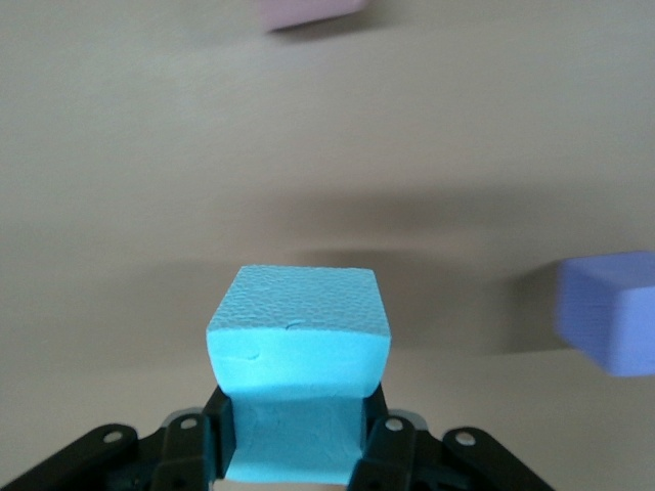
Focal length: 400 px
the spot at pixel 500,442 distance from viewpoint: 32.5 cm
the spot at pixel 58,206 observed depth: 26.9 cm
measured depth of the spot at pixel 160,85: 24.9 cm
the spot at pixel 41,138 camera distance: 25.7 cm
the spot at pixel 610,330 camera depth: 23.9 cm
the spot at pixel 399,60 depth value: 24.6 cm
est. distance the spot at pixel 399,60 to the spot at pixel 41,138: 23.7 cm
